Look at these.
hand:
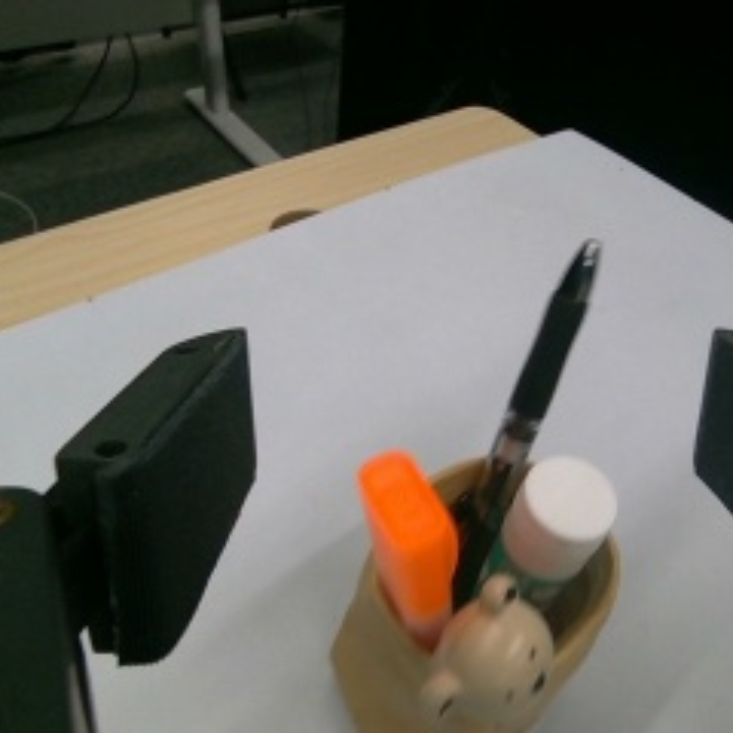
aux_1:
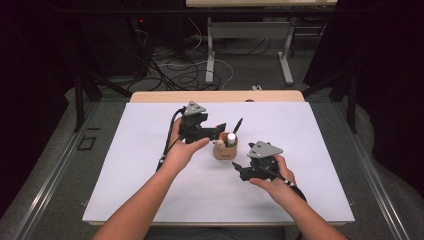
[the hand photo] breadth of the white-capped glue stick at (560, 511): 25 mm
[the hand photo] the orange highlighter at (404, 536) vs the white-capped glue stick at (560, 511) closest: The orange highlighter
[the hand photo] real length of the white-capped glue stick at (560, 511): 37 mm
